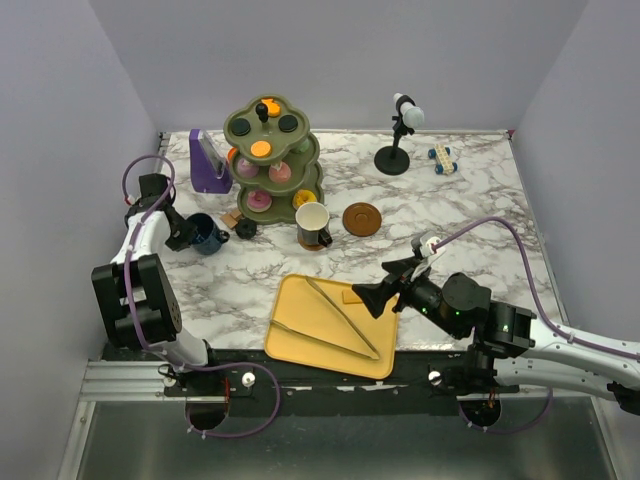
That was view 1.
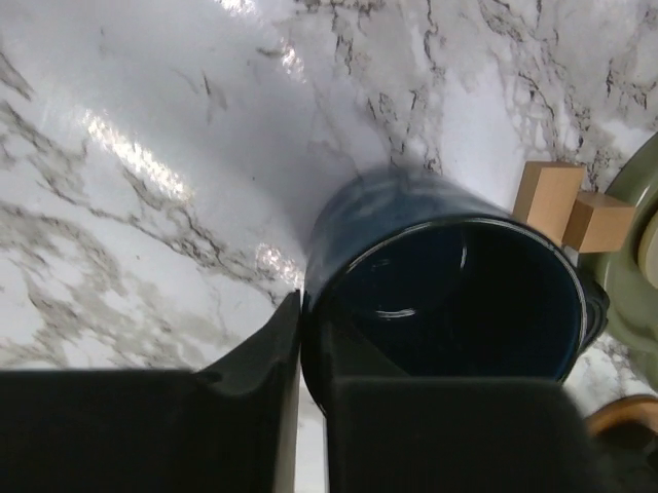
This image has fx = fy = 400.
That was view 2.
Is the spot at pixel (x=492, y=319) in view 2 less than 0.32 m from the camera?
yes

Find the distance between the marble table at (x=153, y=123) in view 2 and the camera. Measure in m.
about 0.162 m

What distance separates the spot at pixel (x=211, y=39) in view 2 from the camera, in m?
about 0.153 m

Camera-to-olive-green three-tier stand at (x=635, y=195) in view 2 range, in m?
about 0.205 m

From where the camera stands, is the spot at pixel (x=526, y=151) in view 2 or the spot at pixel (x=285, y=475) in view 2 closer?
the spot at pixel (x=285, y=475) in view 2

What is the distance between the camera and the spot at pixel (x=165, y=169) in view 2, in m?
about 0.171 m

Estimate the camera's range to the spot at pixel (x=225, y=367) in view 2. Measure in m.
about 0.080 m

